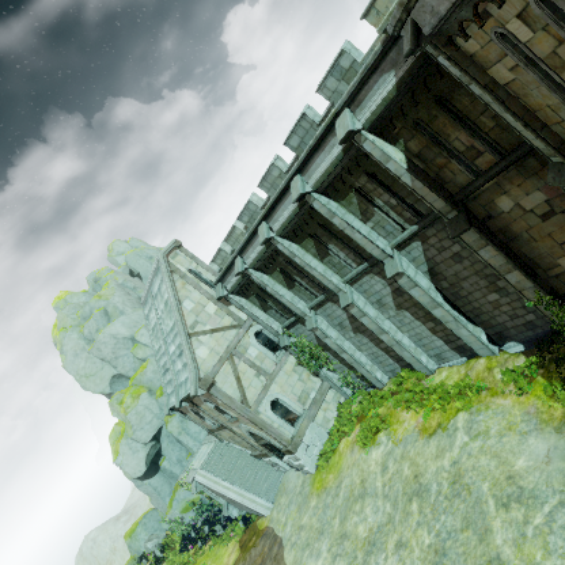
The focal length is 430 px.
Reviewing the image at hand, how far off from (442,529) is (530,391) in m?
4.82

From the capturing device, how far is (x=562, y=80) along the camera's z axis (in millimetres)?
6572

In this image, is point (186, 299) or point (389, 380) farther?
point (186, 299)

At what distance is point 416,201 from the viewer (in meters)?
13.5

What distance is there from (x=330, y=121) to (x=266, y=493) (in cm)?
2238

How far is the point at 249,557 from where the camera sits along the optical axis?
82.5 ft

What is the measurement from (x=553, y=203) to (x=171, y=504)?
36107 millimetres

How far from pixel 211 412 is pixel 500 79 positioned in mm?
23836

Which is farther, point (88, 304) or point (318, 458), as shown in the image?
point (88, 304)

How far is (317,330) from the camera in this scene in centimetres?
2211

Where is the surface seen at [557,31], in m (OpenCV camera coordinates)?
(4.35, -3.97, 5.90)

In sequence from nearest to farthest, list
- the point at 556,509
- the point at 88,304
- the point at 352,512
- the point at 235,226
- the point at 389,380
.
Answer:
the point at 556,509, the point at 352,512, the point at 389,380, the point at 235,226, the point at 88,304

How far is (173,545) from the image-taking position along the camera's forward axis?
3648 centimetres

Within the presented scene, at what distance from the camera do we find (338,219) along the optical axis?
15452 millimetres

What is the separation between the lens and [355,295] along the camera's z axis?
18.8 m

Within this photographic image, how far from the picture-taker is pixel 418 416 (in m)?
17.6

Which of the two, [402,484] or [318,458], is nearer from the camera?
[402,484]

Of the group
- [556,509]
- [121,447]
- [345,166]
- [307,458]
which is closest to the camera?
[556,509]

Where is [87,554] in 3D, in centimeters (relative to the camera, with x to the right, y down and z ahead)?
(-3070, 4337, 8308)

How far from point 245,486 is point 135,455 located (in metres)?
12.2

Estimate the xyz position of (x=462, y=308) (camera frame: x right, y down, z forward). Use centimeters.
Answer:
(674, 95, 1568)

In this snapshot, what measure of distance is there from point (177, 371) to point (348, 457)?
436 inches

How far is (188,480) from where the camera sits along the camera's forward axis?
31.3 m
